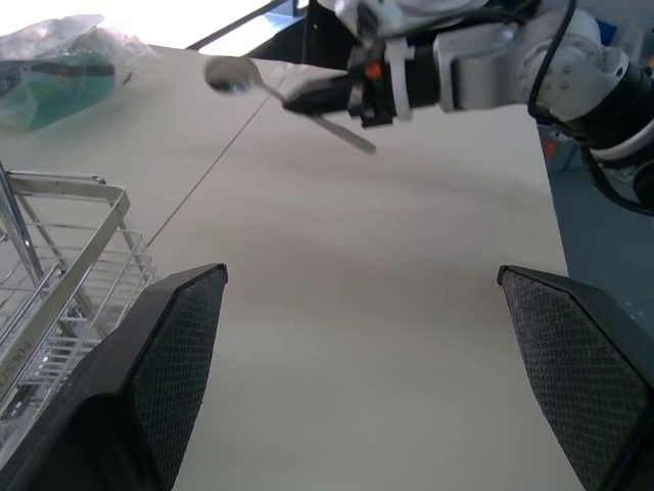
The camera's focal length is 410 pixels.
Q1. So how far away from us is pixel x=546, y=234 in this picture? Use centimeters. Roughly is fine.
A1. Depth: 40 cm.

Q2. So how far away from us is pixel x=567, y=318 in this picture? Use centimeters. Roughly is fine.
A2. Depth: 7 cm.

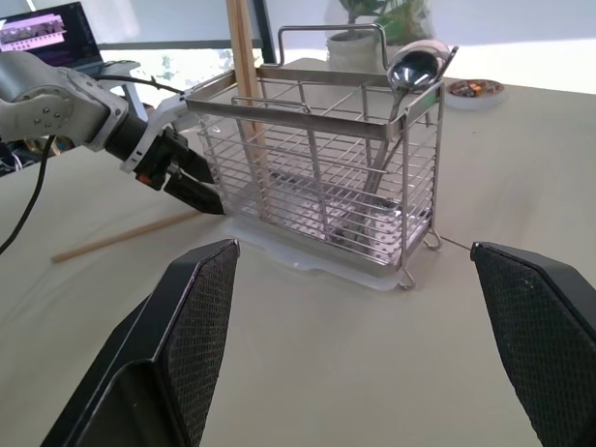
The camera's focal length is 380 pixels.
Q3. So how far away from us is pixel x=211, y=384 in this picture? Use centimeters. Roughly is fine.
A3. Depth: 8 cm.

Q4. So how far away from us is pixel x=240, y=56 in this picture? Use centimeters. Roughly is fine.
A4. Depth: 33 cm.

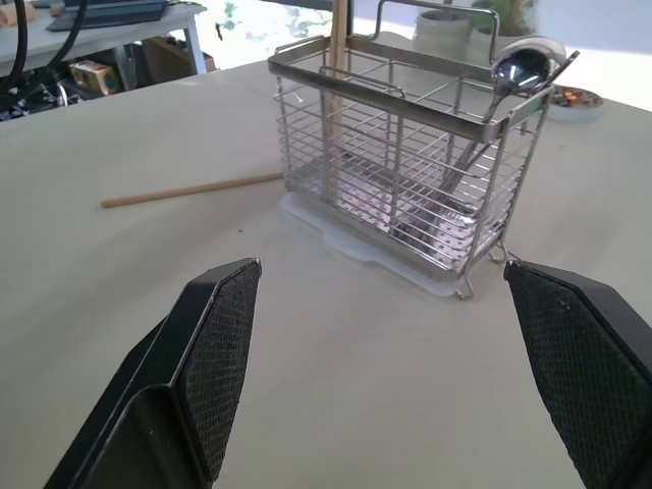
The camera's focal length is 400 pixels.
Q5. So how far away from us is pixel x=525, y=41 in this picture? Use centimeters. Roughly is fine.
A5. Depth: 25 cm.

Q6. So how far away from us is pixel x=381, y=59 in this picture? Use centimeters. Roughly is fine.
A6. Depth: 32 cm.

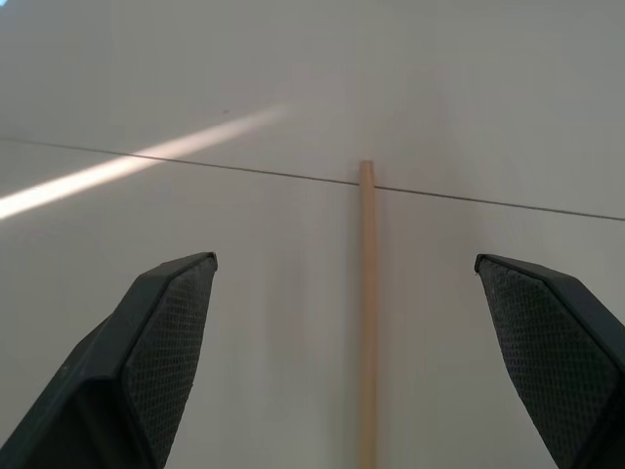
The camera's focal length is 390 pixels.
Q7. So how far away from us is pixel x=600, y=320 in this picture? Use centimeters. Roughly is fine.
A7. Depth: 6 cm.

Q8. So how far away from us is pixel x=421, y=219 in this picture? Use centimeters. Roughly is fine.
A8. Depth: 19 cm.

